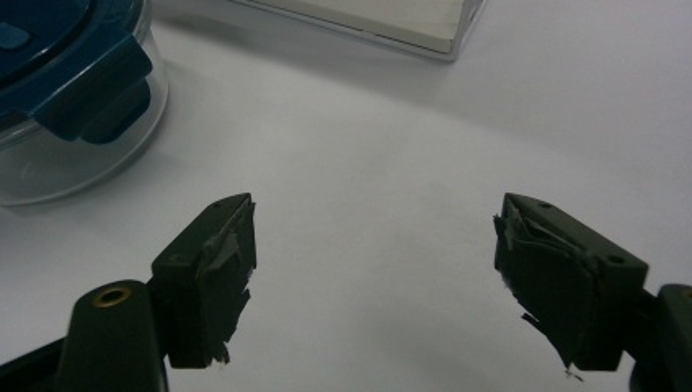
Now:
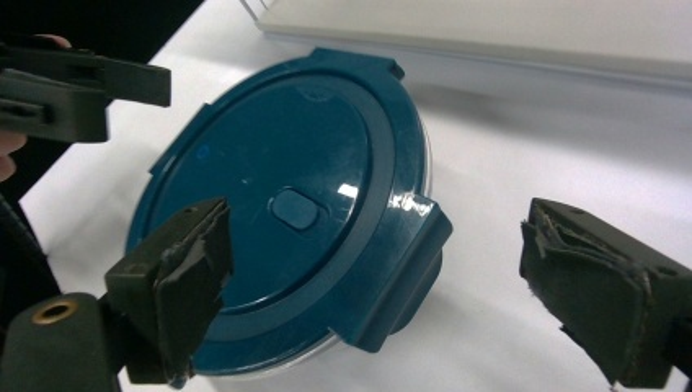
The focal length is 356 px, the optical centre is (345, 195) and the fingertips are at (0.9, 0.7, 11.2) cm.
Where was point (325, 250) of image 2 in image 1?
[28, 61]
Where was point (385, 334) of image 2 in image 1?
[78, 130]
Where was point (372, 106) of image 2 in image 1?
out of view
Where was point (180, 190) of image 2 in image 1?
out of view
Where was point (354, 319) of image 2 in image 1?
[38, 99]
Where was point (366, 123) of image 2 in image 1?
out of view
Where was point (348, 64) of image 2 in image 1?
out of view
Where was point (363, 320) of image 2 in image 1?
[45, 100]
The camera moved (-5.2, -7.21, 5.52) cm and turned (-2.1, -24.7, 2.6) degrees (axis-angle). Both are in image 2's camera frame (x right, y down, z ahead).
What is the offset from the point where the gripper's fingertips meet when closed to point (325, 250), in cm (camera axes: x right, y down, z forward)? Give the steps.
In image 1: (28, 61)
Lens distortion: small
Without the rotation = (28, 61) rotated by (2.1, 24.7, -2.6) degrees = (230, 86)
Shift in y = 86 - 250 = -164 px
Pixels from centre = 86 - 195 = -109 px
Depth = (focal length * move down - pixels from centre * move ahead) / shift = (356 * (-7.21) - (-109) * 5.52) / (-164) = (-2566.76 - (-601.68)) / (-164) = -1965.08 / (-164) = 12.0 cm
Right of the camera = (x - centre x) * depth / focal length = (325 - 345) * 12.0 / 356 = -0.7 cm
Down from the camera = (y - centre y) * depth / focal length = (250 - 195) * 12.0 / 356 = 1.9 cm
Offset = (right, down, depth) - fingertips = (-0.7, 1.9, 12.0) - (0.9, 0.7, 11.2) = (-1.6, 1.2, 0.8) cm
Between the fingers? maybe
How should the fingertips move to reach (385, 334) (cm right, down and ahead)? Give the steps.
In image 1: (78, 130)
Lens distortion: small
Without the rotation = (78, 130) rotated by (2.1, 24.7, -2.6) degrees = (265, 136)
Shift in y = 136 - 334 = -198 px
Pixels from centre = 136 - 195 = -59 px
Depth = (focal length * move down - pixels from centre * move ahead) / shift = (356 * (-7.21) - (-59) * 5.52) / (-198) = (-2566.76 - (-325.68)) / (-198) = -2241.08 / (-198) = 11.3 cm
Right of the camera = (x - centre x) * depth / focal length = (385 - 345) * 11.3 / 356 = 1.3 cm
Down from the camera = (y - centre y) * depth / focal length = (334 - 195) * 11.3 / 356 = 4.4 cm
Offset = (right, down, depth) - fingertips = (1.3, 4.4, 11.3) - (0.9, 0.7, 11.2) = (0.4, 3.7, 0.1) cm
Between the fingers? no
